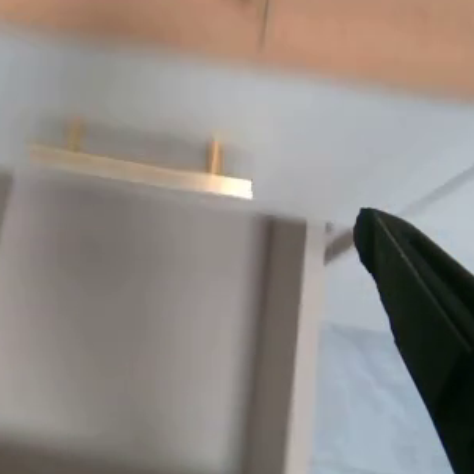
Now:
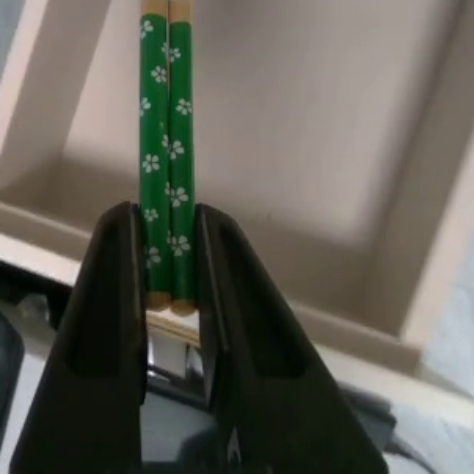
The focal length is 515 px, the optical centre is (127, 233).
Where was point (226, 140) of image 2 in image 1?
[104, 398]
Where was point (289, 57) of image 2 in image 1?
[147, 320]
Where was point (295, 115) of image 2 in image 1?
[159, 370]
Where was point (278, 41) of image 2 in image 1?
[136, 307]
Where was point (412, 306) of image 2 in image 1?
out of view
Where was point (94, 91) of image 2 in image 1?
out of view
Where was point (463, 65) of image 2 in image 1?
[278, 330]
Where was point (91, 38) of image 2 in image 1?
out of view
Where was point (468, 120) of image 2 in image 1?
[287, 387]
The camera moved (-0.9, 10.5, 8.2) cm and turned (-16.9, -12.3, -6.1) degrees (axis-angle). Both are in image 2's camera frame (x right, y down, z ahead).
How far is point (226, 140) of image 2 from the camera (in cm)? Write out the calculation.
In image 1: (104, 398)
Lens distortion: small
Corrected for the turn = (104, 398) rotated by (16.9, 12.3, 6.1) degrees = (206, 244)
Disparity in y = 244 - 140 = 104 px
Pixels from centre = 244 - 233 = 11 px
Depth = (focal length * move down - pixels from centre * move ahead) / disparity = (515 * 10.5 - 11 * 8.2) / 104 = (5407.5 - 90.2) / 104 = 5317.3 / 104 = 51.1 cm
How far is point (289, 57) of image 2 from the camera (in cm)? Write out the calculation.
In image 1: (147, 320)
Lens distortion: small
Corrected for the turn = (147, 320) rotated by (16.9, 12.3, 6.1) degrees = (259, 175)
Disparity in y = 175 - 57 = 118 px
Pixels from centre = 175 - 233 = -58 px
Depth = (focal length * move down - pixels from centre * move ahead) / disparity = (515 * 10.5 - (-58) * 8.2) / 118 = (5407.5 - (-475.6)) / 118 = 5883.1 / 118 = 49.9 cm
